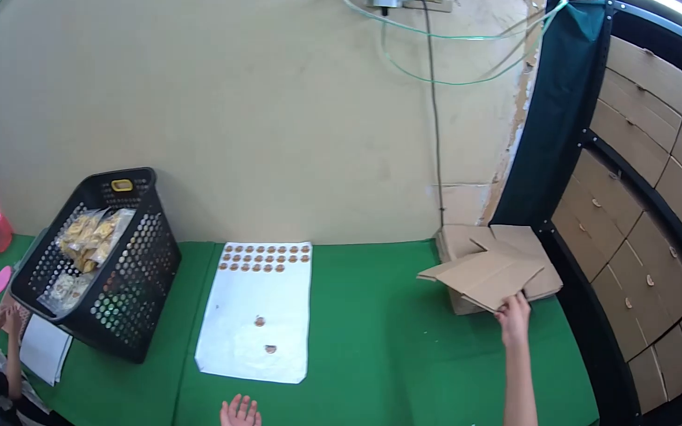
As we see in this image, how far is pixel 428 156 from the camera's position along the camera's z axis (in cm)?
75.2

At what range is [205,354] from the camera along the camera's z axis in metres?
0.657

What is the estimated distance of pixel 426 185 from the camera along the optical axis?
82.5cm

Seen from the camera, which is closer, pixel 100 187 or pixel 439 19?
pixel 439 19

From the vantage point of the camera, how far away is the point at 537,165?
759mm

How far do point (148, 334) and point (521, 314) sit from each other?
93.2cm

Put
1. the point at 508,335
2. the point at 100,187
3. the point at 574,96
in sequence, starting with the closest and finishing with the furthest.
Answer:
the point at 508,335, the point at 574,96, the point at 100,187

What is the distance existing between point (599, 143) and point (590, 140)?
0.112 ft

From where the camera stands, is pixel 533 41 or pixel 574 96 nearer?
pixel 533 41

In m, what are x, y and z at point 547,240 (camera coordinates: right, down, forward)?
(0.759, 0.114, 0.847)

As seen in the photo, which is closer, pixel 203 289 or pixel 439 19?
pixel 439 19

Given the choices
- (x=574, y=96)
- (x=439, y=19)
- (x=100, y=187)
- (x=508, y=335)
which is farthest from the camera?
(x=100, y=187)

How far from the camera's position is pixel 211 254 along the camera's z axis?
0.950 m

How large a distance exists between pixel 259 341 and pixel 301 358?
0.126 meters

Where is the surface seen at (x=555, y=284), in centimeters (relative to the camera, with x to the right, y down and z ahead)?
(65.2, 22.9, 66.9)

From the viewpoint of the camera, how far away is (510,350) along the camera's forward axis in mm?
402

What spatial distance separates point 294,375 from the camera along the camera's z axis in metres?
0.637

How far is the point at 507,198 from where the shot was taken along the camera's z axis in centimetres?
87.6

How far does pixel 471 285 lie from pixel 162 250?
86.6 cm

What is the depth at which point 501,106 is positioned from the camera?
25.51 inches

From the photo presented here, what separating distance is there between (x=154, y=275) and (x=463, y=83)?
991 mm

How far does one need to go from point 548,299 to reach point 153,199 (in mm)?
1277

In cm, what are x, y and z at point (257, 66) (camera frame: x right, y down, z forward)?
(-19.9, -34.8, 59.7)
